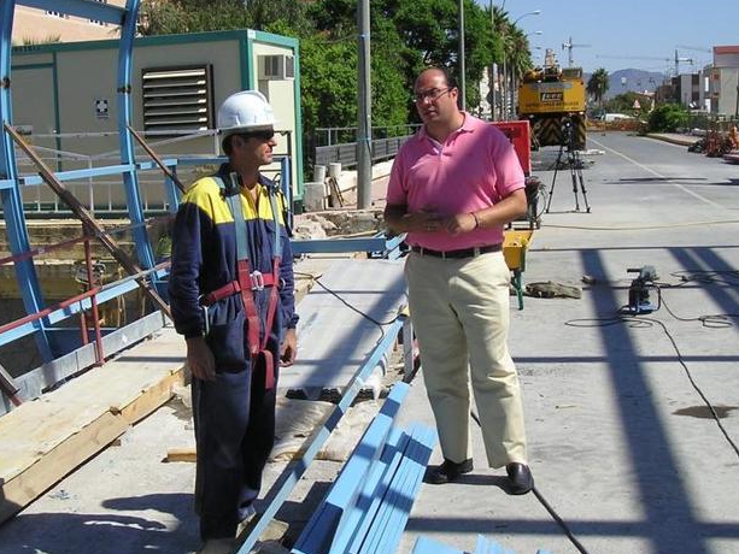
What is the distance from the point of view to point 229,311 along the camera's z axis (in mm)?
4152

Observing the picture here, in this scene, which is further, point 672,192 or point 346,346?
point 672,192

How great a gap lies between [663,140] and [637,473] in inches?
2282

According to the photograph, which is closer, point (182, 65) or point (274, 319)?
point (274, 319)

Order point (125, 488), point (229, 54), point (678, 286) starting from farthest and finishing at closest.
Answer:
1. point (229, 54)
2. point (678, 286)
3. point (125, 488)

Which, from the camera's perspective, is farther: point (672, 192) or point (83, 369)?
point (672, 192)

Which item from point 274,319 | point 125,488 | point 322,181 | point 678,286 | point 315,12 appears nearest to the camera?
point 274,319

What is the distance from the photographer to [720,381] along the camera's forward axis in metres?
7.47

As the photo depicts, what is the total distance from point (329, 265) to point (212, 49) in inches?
293

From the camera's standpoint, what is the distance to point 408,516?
15.4 feet

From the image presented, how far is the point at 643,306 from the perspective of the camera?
9.87 meters

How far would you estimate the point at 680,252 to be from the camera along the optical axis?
1357cm

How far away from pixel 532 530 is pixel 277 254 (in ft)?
5.70

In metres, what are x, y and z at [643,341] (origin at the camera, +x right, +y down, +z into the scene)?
(2.23, 0.53, 8.80)

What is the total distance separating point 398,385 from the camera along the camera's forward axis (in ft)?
20.2

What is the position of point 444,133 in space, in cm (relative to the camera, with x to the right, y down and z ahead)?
(35, -68, 507)

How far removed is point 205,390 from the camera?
4212mm

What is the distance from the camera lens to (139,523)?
500cm

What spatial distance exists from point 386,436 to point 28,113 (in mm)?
15344

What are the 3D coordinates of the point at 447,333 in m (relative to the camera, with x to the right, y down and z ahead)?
(0.37, 0.27, 5.09)

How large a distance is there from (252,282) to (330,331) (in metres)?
3.87

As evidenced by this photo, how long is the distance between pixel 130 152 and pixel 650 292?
5366 mm

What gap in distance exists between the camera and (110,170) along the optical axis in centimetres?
828
